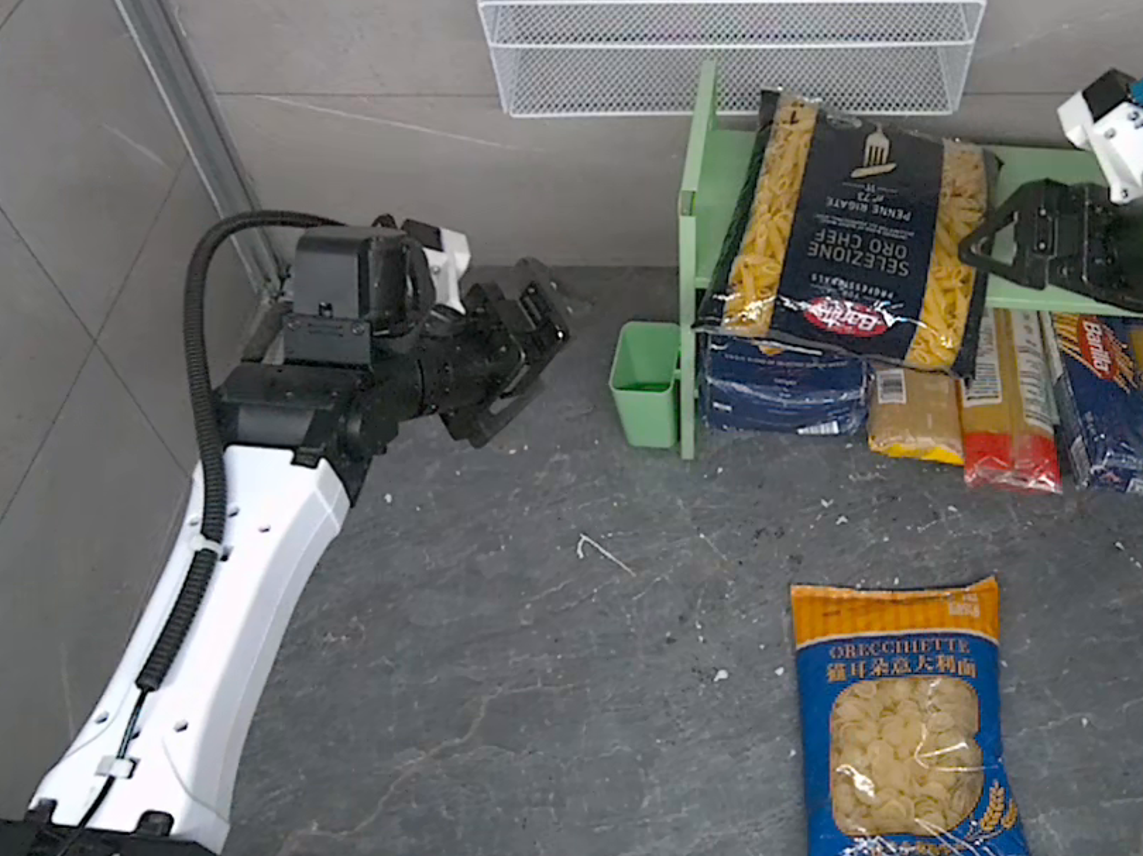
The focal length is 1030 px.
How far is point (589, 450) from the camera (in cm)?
107.0
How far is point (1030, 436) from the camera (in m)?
0.890
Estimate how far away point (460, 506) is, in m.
1.029
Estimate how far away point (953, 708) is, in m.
0.855
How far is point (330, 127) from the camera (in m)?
1.120
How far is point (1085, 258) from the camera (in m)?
0.623
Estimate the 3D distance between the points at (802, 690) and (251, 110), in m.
0.827
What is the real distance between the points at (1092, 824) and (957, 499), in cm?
31.5
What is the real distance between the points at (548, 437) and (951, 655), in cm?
46.1
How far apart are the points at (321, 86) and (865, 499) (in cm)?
70.4
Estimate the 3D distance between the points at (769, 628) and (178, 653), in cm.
58.6
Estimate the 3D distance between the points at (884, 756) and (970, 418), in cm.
29.4
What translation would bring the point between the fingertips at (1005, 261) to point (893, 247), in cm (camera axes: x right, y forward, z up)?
-7.0, 5.4, 1.6
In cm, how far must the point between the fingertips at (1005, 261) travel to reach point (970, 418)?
21.7
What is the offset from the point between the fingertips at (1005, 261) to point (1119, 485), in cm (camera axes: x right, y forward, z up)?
13.6, 13.9, -17.8
